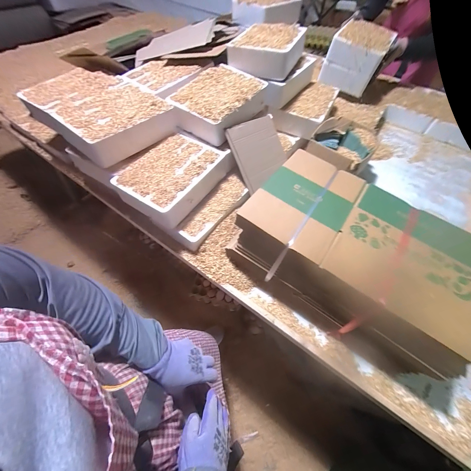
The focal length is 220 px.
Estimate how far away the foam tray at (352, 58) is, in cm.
85.1
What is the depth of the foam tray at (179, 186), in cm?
58.4
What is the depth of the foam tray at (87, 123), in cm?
62.0
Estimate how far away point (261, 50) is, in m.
0.655
